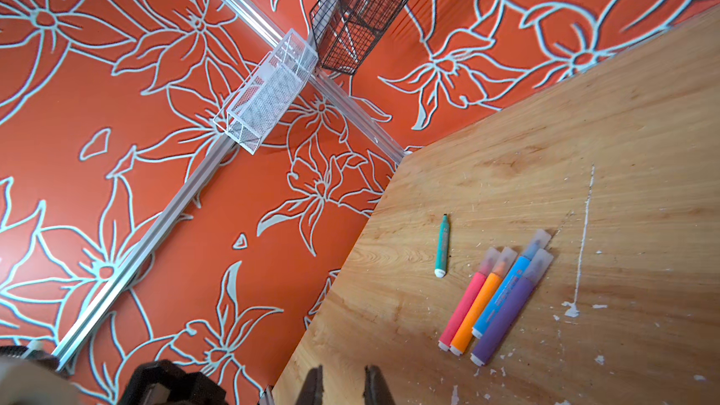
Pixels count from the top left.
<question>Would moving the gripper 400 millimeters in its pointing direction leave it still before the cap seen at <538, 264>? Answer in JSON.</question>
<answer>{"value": false}</answer>
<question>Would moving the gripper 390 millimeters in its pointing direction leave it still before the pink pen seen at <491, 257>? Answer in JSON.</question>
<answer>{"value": false}</answer>
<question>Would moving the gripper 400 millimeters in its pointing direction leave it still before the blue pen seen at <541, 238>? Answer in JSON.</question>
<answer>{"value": false}</answer>
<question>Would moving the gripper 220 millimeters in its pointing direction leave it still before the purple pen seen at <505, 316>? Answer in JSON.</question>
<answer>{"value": false}</answer>
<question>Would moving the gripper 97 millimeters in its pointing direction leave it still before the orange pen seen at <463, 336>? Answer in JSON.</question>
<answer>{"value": true}</answer>
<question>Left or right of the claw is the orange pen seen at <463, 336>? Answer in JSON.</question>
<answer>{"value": "right"}</answer>
